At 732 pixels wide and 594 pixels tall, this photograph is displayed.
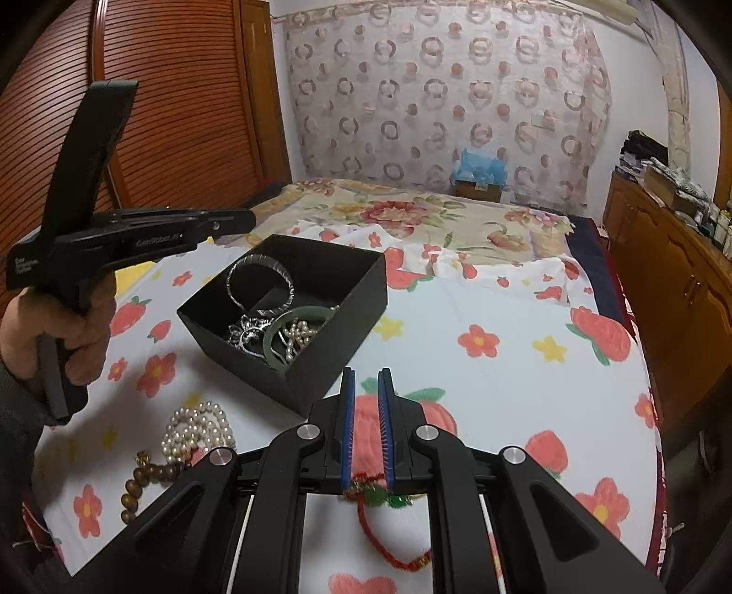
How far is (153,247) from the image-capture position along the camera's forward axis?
0.343ft

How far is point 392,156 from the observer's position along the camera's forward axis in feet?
6.049

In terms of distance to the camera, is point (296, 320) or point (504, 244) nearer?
point (296, 320)

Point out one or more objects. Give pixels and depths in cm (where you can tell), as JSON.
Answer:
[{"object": "black box", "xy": [320, 365], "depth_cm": 17.8}, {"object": "green bangle", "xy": [297, 313]}, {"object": "red cord bracelet", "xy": [379, 498]}, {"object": "silver bangle", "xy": [256, 261]}, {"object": "brown bead bracelet", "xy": [137, 479]}, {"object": "pearl necklace", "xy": [196, 429]}]

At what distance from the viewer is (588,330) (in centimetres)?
20.7

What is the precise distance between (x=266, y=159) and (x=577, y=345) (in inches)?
56.75

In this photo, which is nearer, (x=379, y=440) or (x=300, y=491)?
(x=300, y=491)

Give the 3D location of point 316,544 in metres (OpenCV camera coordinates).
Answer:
(-0.027, 0.134, 0.116)

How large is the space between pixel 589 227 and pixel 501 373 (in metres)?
1.222

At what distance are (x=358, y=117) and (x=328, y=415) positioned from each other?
7.062ft

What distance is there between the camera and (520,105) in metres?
1.251

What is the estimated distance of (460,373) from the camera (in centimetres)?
19.8

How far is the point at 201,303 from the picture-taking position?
21.5 cm

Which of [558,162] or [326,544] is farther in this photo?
[558,162]

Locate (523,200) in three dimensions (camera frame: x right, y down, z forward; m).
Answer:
(1.105, -0.754, 1.643)

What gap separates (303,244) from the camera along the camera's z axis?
255 millimetres

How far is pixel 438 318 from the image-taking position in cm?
24.3

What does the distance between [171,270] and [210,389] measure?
0.276 m
